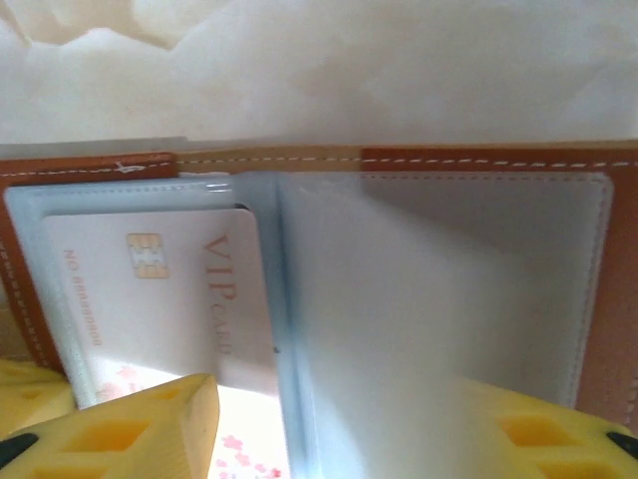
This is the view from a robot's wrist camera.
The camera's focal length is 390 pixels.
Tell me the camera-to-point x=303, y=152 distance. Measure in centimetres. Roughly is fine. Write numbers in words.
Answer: nine centimetres
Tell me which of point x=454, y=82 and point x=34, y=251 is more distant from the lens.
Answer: point x=34, y=251
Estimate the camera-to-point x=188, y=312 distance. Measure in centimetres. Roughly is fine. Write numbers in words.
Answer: ten centimetres
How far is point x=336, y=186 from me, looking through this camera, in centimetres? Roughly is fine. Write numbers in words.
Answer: nine centimetres
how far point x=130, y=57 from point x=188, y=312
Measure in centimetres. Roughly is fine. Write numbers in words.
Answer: six centimetres
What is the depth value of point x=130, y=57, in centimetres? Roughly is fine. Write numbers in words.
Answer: nine centimetres
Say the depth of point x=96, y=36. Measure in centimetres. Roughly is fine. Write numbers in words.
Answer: nine centimetres
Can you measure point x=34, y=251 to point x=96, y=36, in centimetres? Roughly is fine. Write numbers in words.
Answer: six centimetres
